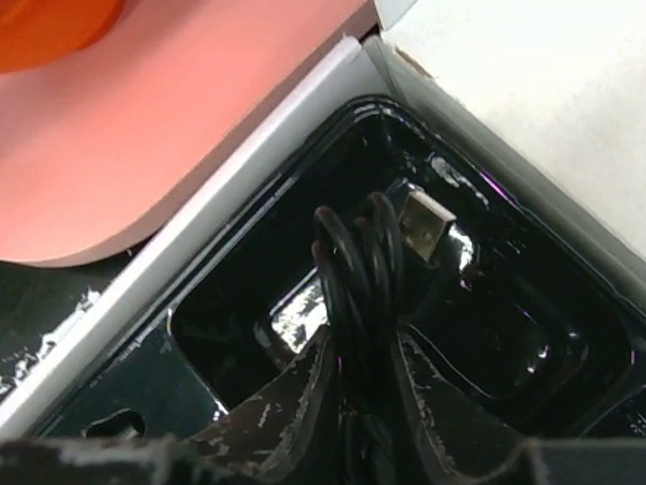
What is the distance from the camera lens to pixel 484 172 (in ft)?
0.499

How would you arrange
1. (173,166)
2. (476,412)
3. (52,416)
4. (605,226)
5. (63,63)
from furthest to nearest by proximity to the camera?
(63,63), (173,166), (52,416), (605,226), (476,412)

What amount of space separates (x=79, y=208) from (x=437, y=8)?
0.500 feet

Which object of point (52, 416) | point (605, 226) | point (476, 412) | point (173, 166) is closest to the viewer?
point (476, 412)

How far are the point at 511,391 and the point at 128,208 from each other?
152 millimetres

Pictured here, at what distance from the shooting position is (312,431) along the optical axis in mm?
82

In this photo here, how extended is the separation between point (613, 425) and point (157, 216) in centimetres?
17.0

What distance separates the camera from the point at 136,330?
17.8 centimetres

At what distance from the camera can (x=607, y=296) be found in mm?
138

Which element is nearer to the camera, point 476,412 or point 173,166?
point 476,412

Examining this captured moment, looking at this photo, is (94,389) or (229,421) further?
(94,389)

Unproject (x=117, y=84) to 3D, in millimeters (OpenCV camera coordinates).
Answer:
(-79, -61, 231)

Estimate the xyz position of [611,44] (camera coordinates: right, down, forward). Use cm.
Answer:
(7.2, -4.9, 13.9)

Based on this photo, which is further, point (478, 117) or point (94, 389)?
point (94, 389)

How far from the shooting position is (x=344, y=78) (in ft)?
0.546

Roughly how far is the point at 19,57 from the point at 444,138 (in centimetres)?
14.2

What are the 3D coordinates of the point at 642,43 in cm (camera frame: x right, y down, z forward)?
(7.9, -4.9, 13.6)

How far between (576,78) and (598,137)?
16mm

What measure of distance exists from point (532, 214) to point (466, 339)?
0.057 metres

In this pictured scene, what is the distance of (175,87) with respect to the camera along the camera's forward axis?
0.728 ft

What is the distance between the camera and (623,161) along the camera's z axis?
13.3cm

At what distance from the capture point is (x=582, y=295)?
5.82 inches

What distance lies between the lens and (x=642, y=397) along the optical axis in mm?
132
